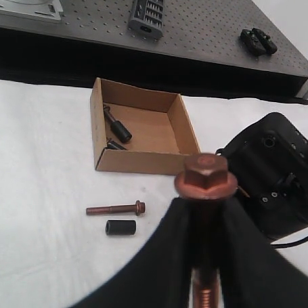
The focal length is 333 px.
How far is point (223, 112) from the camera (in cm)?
72.0
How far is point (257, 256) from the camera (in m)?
0.079
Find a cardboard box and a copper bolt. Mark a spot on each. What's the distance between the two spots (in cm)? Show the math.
Cardboard box: at (143, 163), depth ≈ 47.8 cm
Copper bolt: at (204, 179), depth ≈ 10.0 cm
Difference across the image ≈ 8.9 cm
Depth difference = 47.8 − 10.0 = 37.8 cm
Total distance = √(difference across the image² + depth difference²) = √(8.9² + 37.8²) = 38.8 cm
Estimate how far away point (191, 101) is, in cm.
69.4
